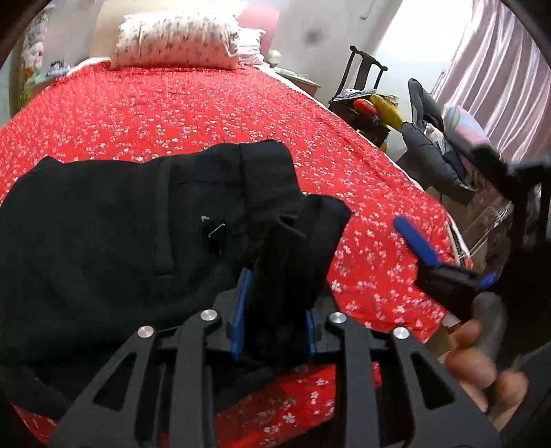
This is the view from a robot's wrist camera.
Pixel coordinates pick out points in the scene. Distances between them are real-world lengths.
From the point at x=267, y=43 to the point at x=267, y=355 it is 200.9 cm.
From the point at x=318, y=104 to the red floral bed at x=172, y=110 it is 66.2 cm.
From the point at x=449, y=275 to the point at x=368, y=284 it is 9.5 cm.
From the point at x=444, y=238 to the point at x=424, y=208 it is 8.8 cm.
